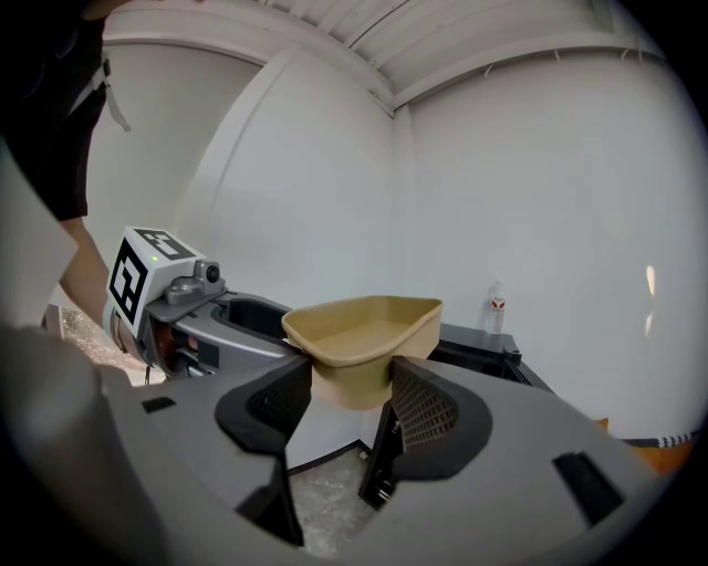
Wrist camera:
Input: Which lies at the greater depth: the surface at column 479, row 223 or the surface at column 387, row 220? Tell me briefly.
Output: The surface at column 387, row 220 is further.
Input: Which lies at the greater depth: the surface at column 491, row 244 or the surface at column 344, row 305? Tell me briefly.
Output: The surface at column 491, row 244 is further.
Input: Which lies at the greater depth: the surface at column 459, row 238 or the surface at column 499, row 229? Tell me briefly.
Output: The surface at column 459, row 238 is further.
